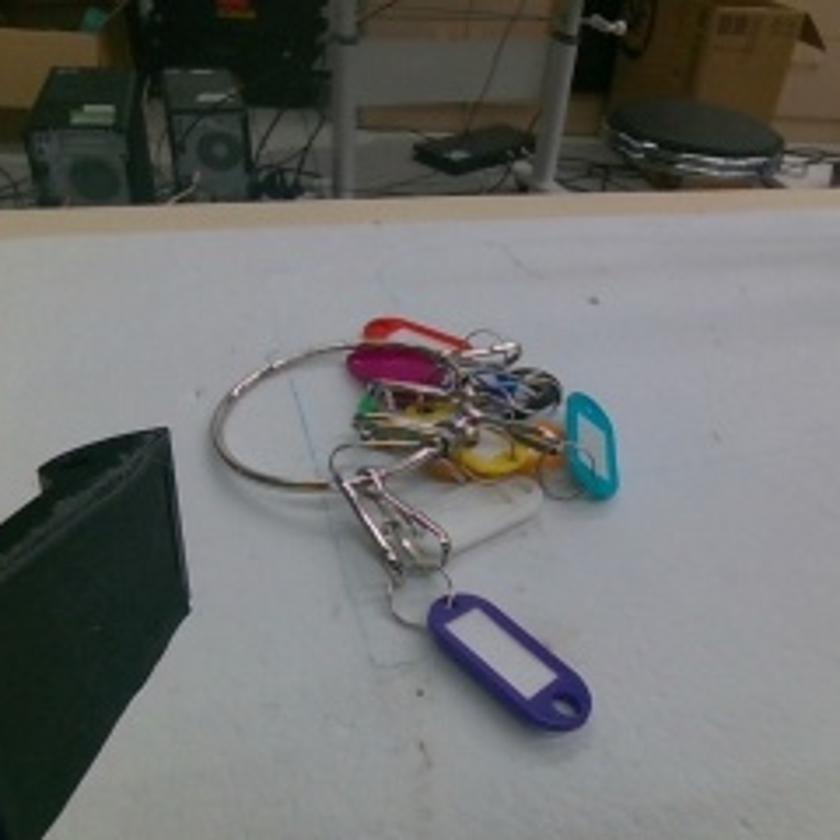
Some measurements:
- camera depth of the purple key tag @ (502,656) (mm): 193
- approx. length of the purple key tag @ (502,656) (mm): 48
